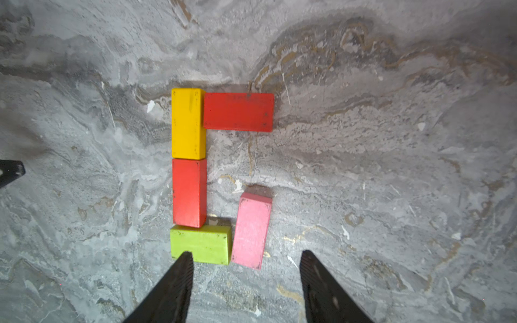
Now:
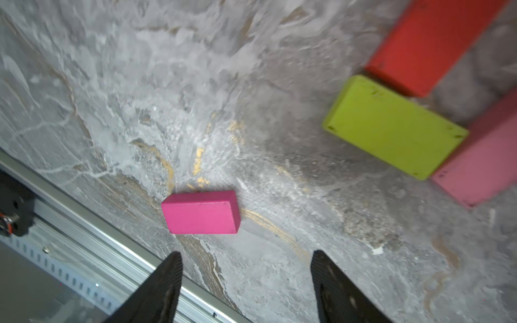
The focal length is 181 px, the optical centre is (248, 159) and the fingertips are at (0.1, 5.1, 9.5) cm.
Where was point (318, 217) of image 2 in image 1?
[212, 304]
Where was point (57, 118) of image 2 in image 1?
[55, 305]
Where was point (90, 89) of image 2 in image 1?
[68, 280]
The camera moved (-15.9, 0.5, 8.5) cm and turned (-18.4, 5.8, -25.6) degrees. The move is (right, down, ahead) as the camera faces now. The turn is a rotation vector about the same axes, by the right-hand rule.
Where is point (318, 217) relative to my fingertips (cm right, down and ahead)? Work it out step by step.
Same point in image 1: (212, 304)
Lens distortion: small
Without the rotation = (212, 304) rotated by (18.4, -5.8, 25.6) degrees = (159, 203)
Disparity in x = 159 - 318 = -159 px
Pixels from centre = 159 - 248 = -89 px
Depth = (focal length * move right - pixels from centre * move ahead) / disparity = (181 * (-15.9) - (-89) * 8.5) / (-159) = (-2877.9 - (-756.5)) / (-159) = -2121.4 / (-159) = 13.3 cm
Right of the camera ≈ 5.2 cm
Down from the camera ≈ 4.0 cm
From the fingertips = (right, down, depth) - fingertips = (5.2, 4.0, 13.3) - (0.1, 5.1, 9.5) = (5.1, -1.1, 3.8) cm
Between the fingers? no
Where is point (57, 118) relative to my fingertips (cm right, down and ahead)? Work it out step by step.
Same point in image 1: (55, 305)
Lens distortion: small
Without the rotation = (55, 305) rotated by (18.4, -5.8, 25.6) degrees = (5, 146)
Disparity in x = 5 - 57 = -52 px
Pixels from centre = 5 - 248 = -243 px
Depth = (focal length * move right - pixels from centre * move ahead) / disparity = (181 * (-15.9) - (-243) * 8.5) / (-52) = (-2877.9 - (-2065.5)) / (-52) = -812.4 / (-52) = 15.6 cm
Right of the camera ≈ -16.5 cm
Down from the camera ≈ -3.3 cm
From the fingertips = (right, down, depth) - fingertips = (-16.5, -3.3, 15.6) - (0.1, 5.1, 9.5) = (-16.6, -8.4, 6.1) cm
Between the fingers? no
